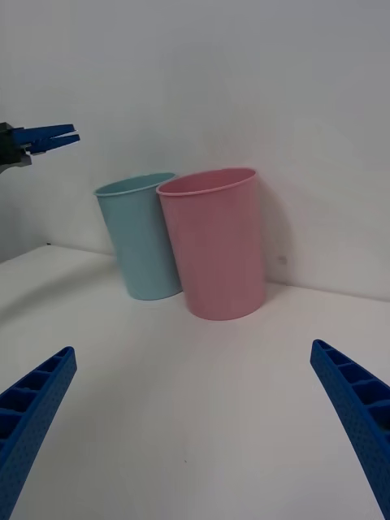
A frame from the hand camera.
Along the horizontal axis of the image, is the light blue bin at (134, 219) left or right of the pink bin at (214, 231)?
left
With fingers that open to 7 cm, is the pink bin at (214, 231) too wide for the gripper to close around it? Reply YES or NO.
YES
